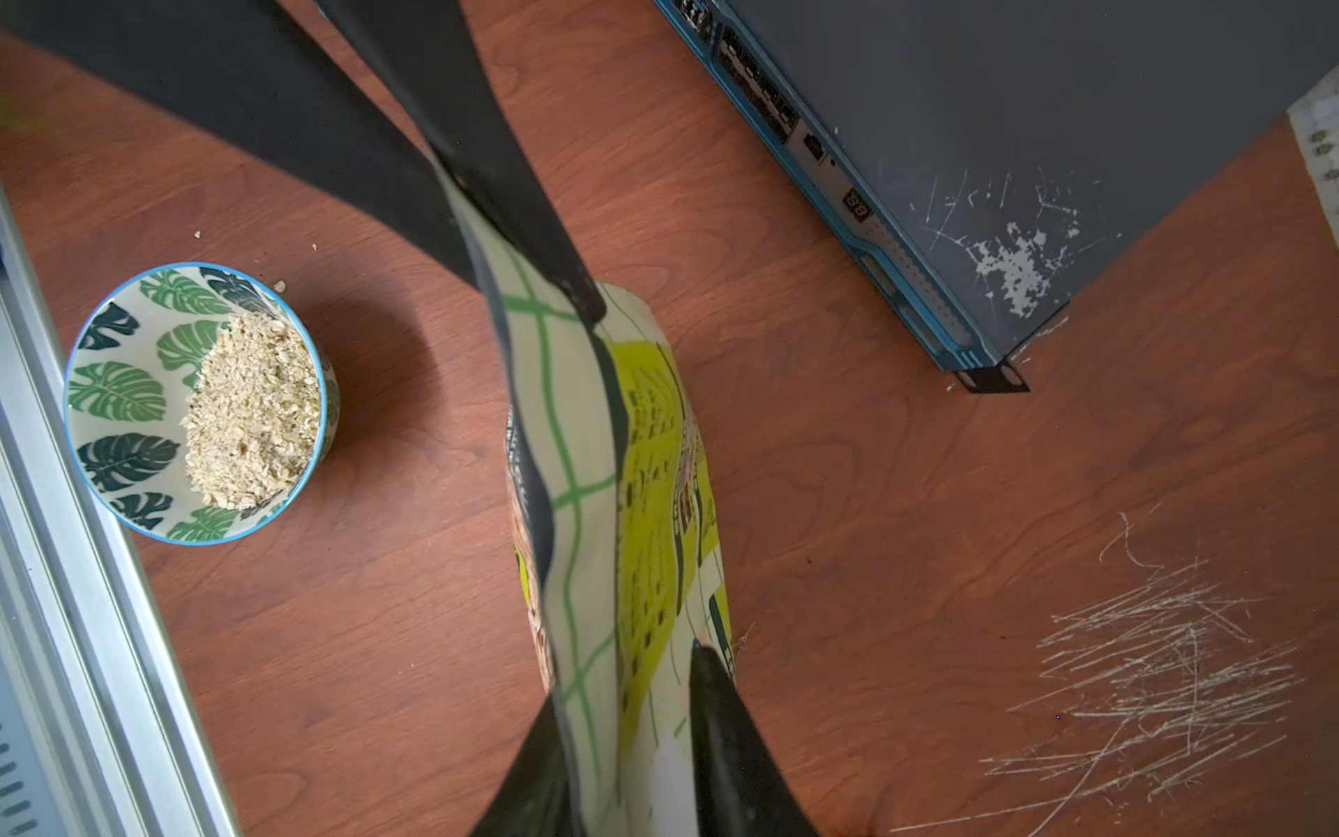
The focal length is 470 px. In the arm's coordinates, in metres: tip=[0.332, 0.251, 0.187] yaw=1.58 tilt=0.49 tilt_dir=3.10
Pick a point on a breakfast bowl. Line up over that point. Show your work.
Breakfast bowl: at (150, 333)
Where the gripper would land: (639, 514)
Gap right in the picture ≈ -0.244 m
Gap up in the picture ≈ 0.088 m
Picture right, in the arm's axes = (cos(yaw), sin(yaw)) = (cos(1.58), sin(1.58)) = (-0.009, 1.000)
Picture up, in the arm's axes = (-sin(yaw), cos(yaw)) = (-1.000, -0.009)
Move = gap right × picture right + gap up × picture up = -0.244 × (-0.009, 1.000) + 0.088 × (-1.000, -0.009) = (-0.086, -0.245) m
Goal = tip + move = (0.332, 0.251) + (-0.086, -0.245) = (0.246, 0.006) m
Length of the move = √((-0.086)² + (-0.245)²) = 0.260 m
Lined up already (within 0.02 m)? 0.260 ≥ 0.02, so no
